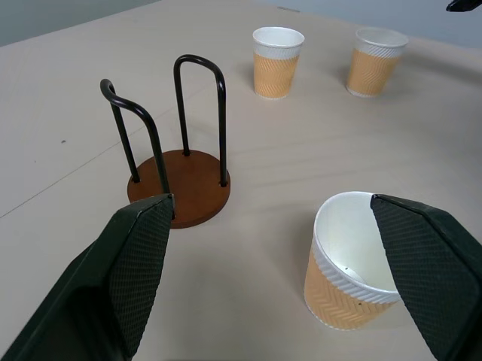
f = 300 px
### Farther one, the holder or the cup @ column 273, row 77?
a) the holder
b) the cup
b

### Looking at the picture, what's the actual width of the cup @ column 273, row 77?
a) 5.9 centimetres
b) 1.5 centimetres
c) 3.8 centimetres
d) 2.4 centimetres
a

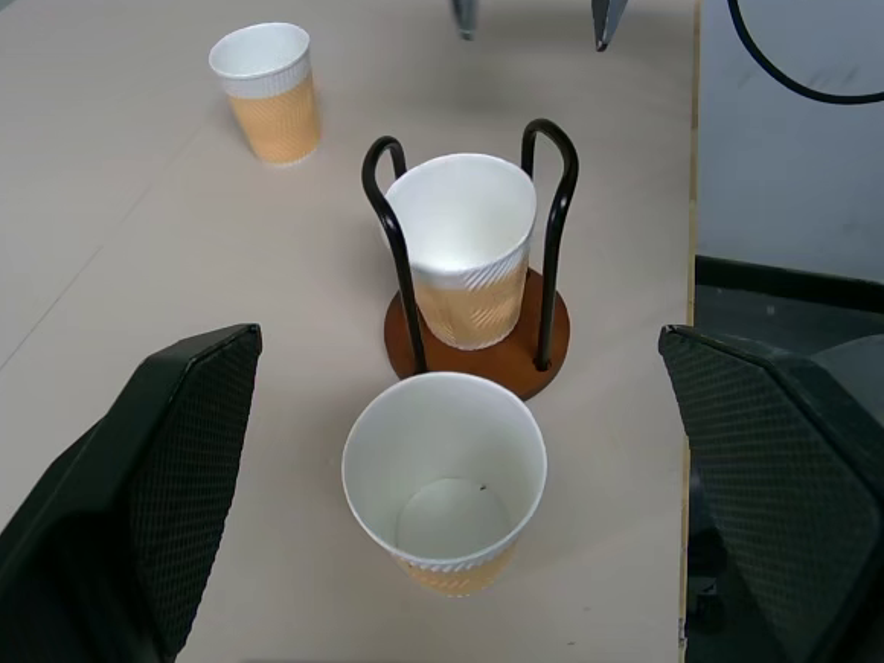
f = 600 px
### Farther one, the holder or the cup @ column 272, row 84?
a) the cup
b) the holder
a

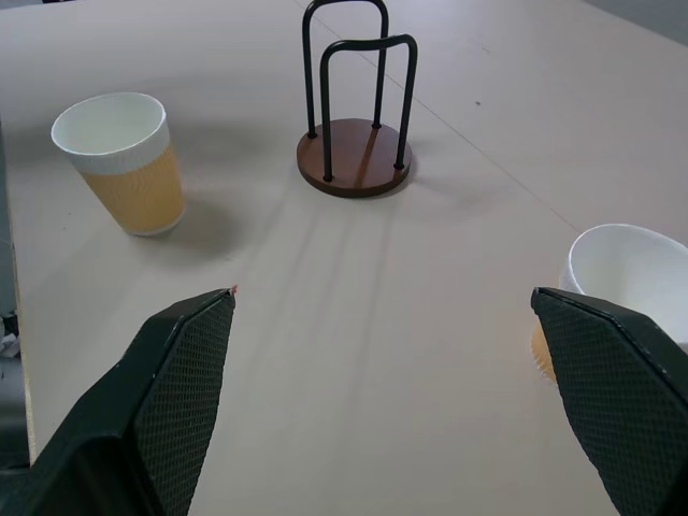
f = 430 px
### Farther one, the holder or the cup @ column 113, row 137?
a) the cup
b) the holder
b

